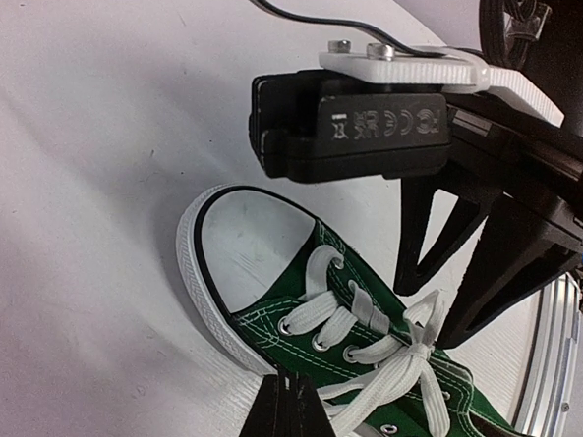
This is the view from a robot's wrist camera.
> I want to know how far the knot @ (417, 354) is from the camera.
Depth: 0.132 m.
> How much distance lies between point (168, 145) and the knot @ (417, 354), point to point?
approx 0.188 m
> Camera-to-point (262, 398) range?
0.076 m or so.
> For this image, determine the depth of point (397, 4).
0.454 m from the camera.
